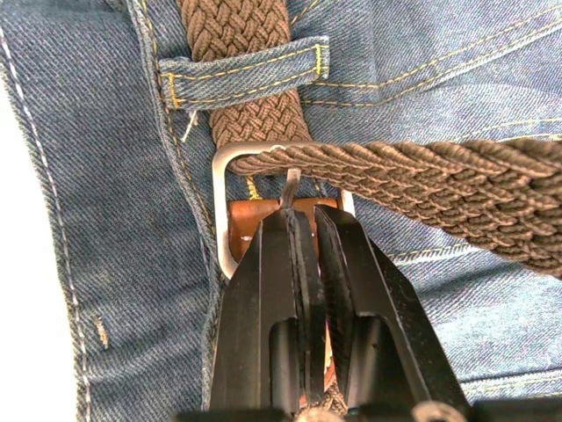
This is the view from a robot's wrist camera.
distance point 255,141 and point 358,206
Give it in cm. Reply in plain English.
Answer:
The 3D distance between point 255,141 and point 358,206 comes to 4 centimeters.
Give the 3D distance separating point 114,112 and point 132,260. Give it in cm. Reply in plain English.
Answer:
A string stretched from point 114,112 to point 132,260 would measure 4 centimeters.
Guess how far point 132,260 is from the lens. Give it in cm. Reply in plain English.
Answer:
The picture puts point 132,260 at a depth of 10 centimeters.
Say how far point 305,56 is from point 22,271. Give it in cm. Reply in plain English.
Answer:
The 3D distance between point 305,56 and point 22,271 comes to 10 centimeters.
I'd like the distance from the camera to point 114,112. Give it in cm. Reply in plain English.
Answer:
Along the camera's viewing axis, point 114,112 is 10 centimeters out.
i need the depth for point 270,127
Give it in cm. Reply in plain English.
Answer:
The camera's distance to point 270,127 comes out to 11 centimeters.
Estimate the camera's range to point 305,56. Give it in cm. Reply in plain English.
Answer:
The depth of point 305,56 is 11 centimeters.
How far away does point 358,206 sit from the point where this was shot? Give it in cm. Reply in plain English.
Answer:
In this image, the depth of point 358,206 is roughly 12 centimeters.
